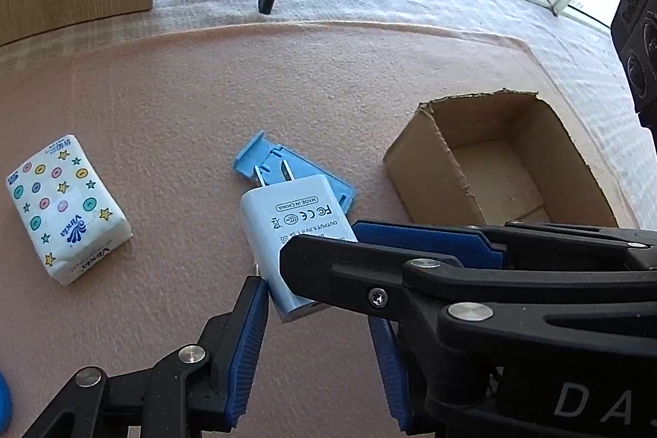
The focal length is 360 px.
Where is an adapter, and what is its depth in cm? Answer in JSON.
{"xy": [275, 212], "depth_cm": 12.2}
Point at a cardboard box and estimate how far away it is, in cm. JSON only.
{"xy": [480, 157], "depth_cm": 29.1}
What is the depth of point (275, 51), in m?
0.29
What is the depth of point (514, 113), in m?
0.29
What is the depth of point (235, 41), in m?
0.28
